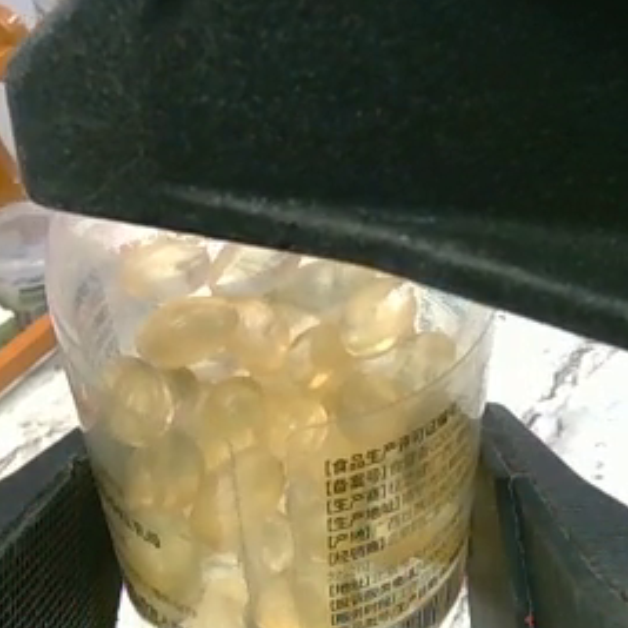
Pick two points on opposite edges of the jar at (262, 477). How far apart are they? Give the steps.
Actual size: about 4.6 cm
Edges: (90, 455), (468, 504)
Size in pixels = sqrt((468 - 90)^2 + (504 - 455)^2) = 381 px
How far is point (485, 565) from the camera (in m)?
0.119
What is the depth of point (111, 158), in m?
0.067
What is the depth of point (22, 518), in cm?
9.5
